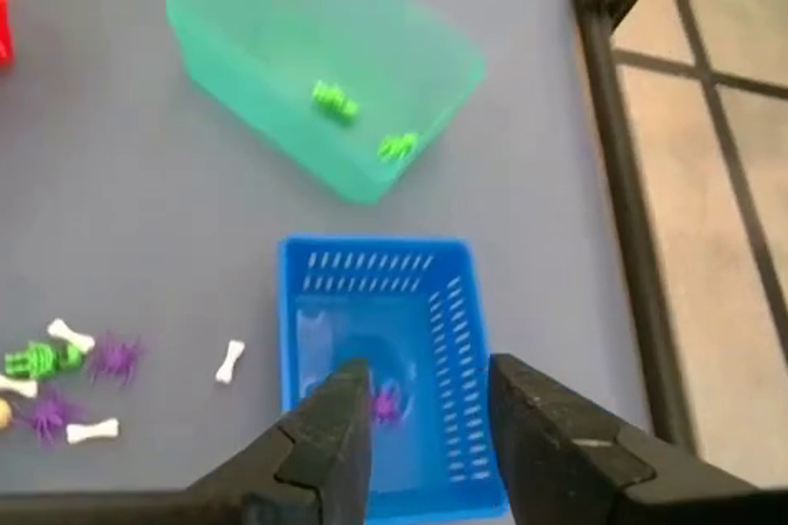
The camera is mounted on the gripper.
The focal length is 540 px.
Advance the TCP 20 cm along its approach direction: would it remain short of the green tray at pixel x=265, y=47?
Yes.

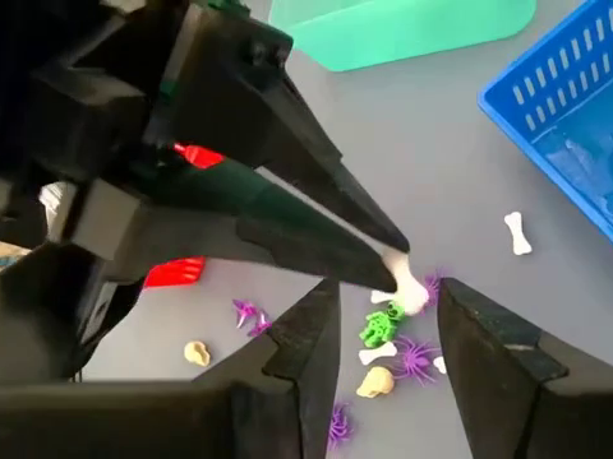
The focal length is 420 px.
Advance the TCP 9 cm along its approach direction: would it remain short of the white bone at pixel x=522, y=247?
Yes.

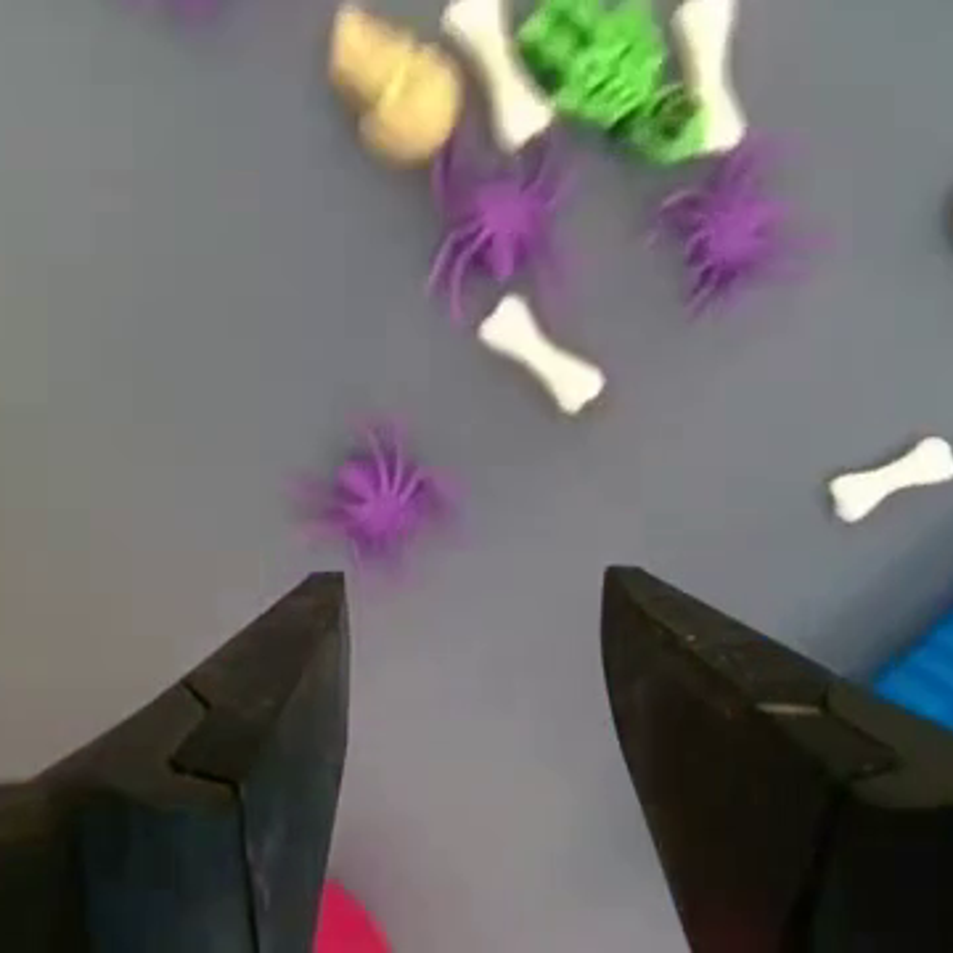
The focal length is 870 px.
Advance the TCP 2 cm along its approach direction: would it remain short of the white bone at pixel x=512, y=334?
Yes.

